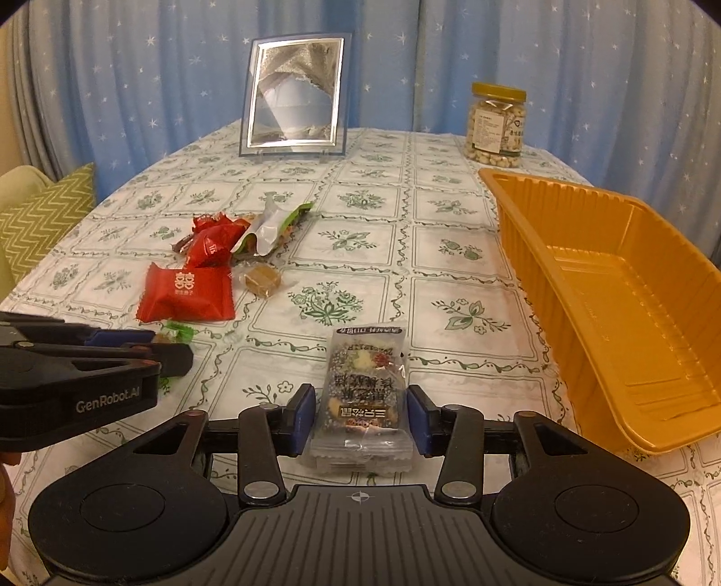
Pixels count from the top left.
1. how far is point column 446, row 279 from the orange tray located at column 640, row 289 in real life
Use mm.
Roughly 211 millimeters in a straight line.
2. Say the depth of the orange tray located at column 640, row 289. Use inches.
It's 9.7 inches away.
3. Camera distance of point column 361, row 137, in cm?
The camera is 59.5 centimeters from point column 361, row 137.
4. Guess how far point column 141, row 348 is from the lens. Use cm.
13.3 centimeters, roughly.
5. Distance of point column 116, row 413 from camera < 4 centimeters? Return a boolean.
false
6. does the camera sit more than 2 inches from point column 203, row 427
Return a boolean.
true
